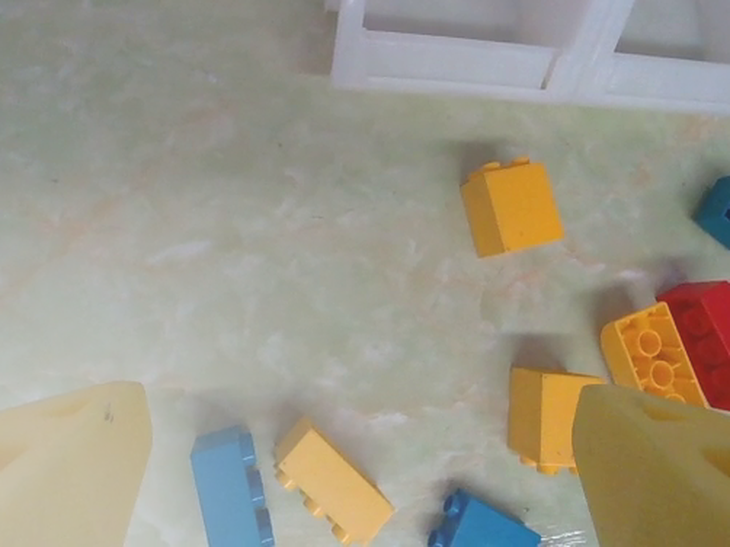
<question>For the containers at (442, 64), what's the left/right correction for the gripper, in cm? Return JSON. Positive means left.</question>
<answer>{"left_cm": -3.6}</answer>
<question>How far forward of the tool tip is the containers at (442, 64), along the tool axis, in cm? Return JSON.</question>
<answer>{"result_cm": 19.4}</answer>
